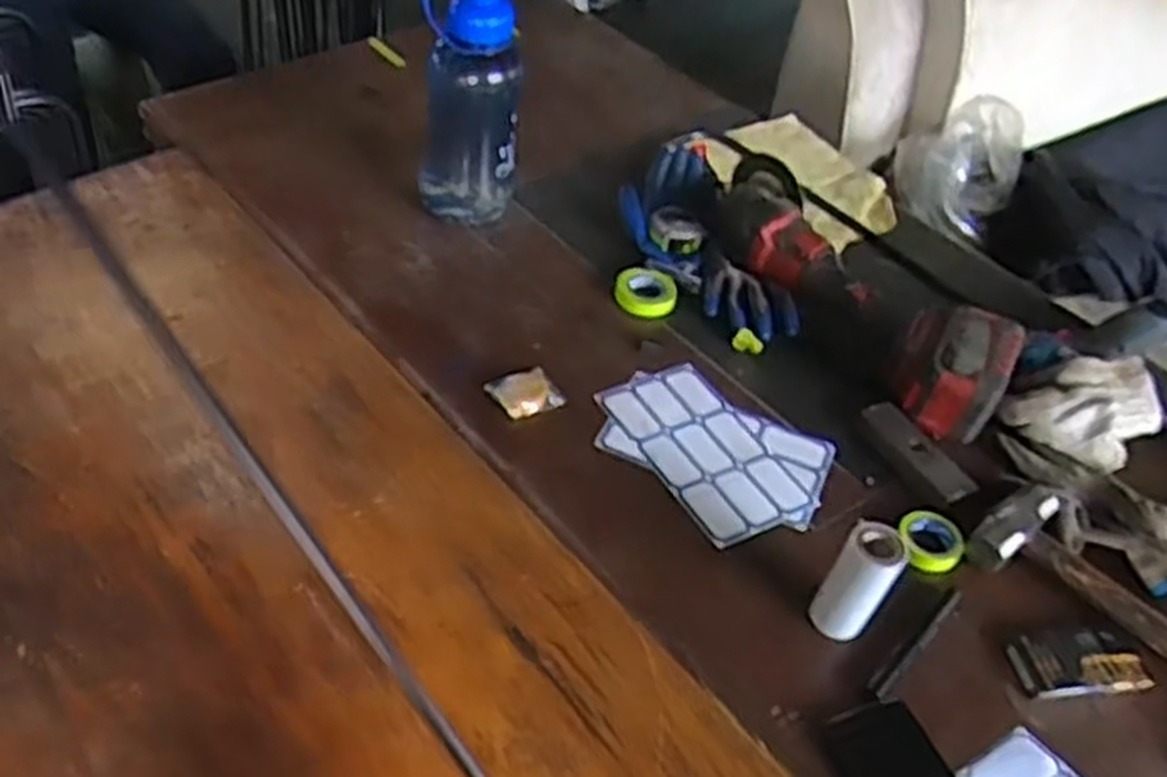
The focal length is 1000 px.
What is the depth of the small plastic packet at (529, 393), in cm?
97.6
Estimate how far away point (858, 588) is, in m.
0.78
